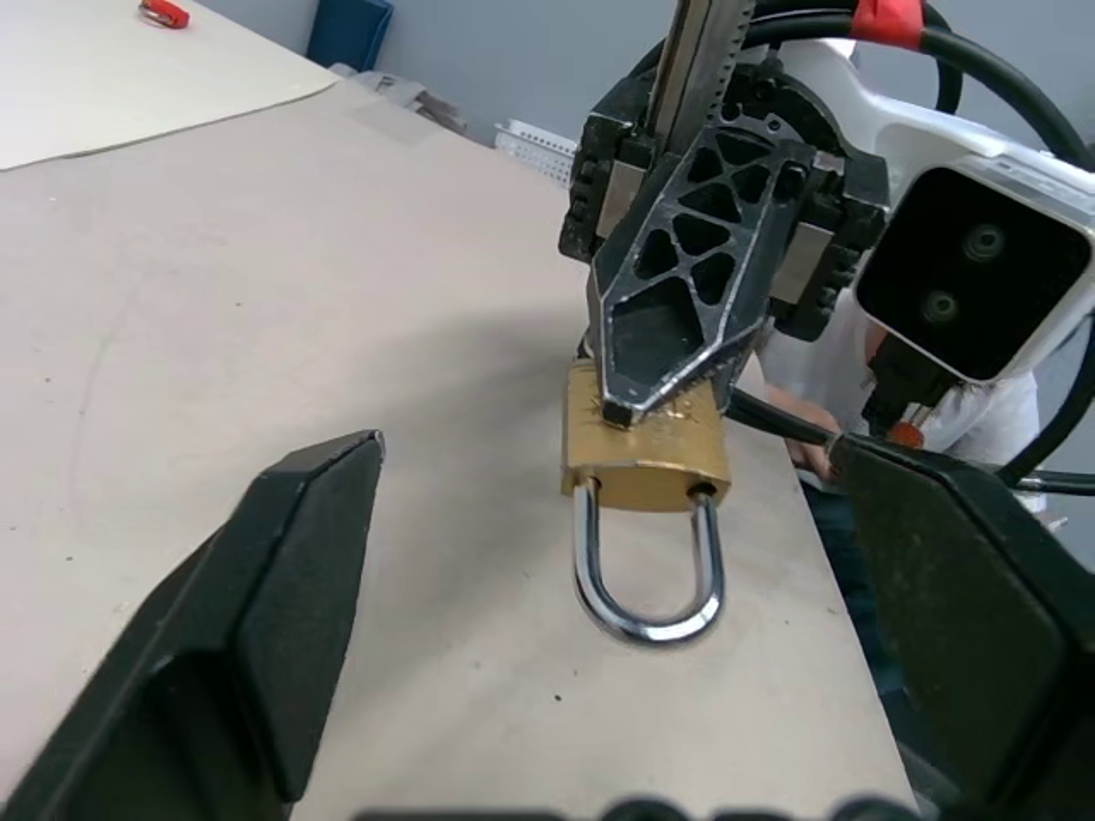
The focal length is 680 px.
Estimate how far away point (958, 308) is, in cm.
15.4
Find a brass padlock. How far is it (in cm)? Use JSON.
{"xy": [662, 466], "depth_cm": 9.7}
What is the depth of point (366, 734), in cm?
16.1
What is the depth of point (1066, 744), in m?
0.06
